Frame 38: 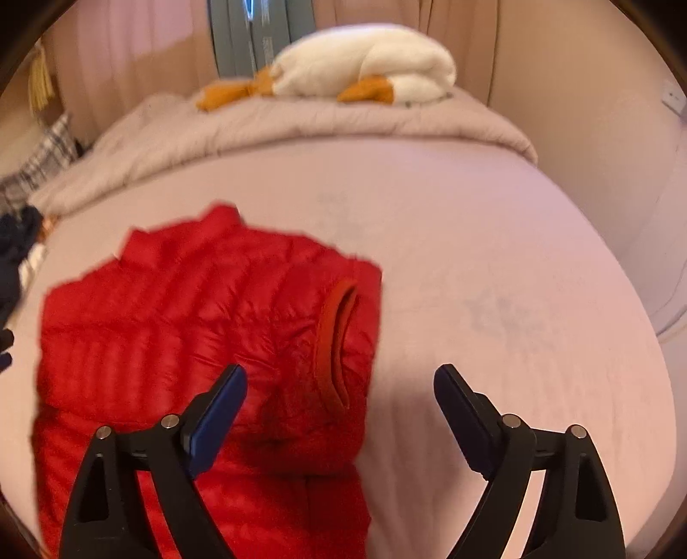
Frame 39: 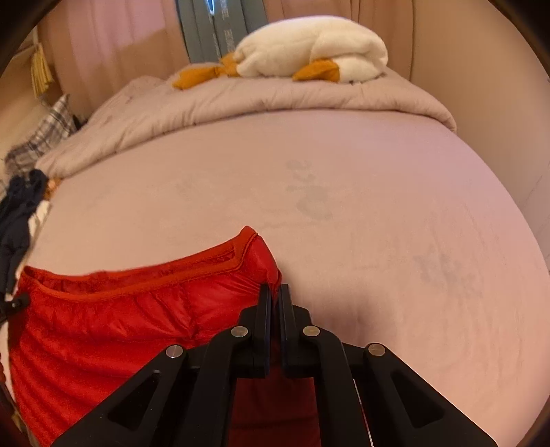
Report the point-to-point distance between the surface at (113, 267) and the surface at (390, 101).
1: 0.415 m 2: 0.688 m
2
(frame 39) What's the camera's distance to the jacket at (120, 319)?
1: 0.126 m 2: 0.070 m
1
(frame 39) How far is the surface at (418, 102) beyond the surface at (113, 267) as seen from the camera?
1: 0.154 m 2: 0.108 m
1
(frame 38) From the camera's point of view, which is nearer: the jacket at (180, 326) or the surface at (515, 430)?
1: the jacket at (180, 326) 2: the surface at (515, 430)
2
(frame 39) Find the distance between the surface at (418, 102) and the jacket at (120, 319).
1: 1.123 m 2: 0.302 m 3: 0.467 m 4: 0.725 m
4
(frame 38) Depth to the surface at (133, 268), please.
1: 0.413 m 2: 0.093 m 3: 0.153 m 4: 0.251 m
4
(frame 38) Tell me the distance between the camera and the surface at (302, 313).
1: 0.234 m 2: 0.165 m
2
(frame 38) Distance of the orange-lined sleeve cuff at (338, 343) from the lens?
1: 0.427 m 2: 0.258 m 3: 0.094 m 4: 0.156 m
4
